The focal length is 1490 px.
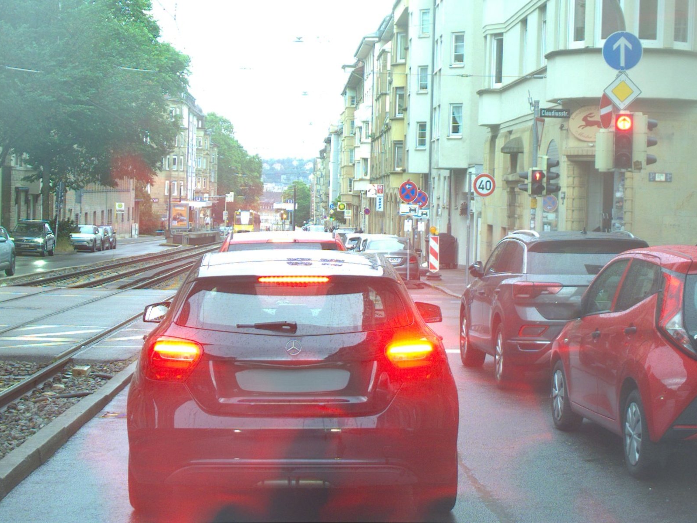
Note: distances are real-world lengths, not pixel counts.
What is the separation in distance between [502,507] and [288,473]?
1493mm

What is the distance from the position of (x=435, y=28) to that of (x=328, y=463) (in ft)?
218

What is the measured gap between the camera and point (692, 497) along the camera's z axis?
9.00 m

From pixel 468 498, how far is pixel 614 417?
111 inches

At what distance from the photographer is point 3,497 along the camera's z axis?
8.18m

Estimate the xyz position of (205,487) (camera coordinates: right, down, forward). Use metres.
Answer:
(-0.72, 1.13, 7.50)

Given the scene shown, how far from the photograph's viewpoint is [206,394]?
7583 mm

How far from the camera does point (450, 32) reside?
2375 inches

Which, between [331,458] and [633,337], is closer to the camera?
[331,458]

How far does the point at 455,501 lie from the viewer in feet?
25.5

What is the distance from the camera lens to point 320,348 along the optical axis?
7.56 meters

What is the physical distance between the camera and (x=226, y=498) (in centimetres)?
753

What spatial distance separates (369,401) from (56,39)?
51795 mm

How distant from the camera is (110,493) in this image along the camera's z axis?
24.7 ft

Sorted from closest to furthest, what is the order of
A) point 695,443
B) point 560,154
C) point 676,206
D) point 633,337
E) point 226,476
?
point 226,476 < point 695,443 < point 633,337 < point 676,206 < point 560,154

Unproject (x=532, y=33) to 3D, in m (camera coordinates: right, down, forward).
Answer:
(5.52, -6.78, 44.80)

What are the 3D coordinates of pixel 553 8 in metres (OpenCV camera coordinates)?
(5.67, -6.94, 41.42)

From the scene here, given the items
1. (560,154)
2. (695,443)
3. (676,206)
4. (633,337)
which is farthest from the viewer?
(560,154)

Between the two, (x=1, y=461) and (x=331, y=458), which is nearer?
(x=331, y=458)

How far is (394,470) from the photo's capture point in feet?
24.7

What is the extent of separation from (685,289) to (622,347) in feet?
2.83

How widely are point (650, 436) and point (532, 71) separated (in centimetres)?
3658

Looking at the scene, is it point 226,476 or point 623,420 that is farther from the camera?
point 623,420
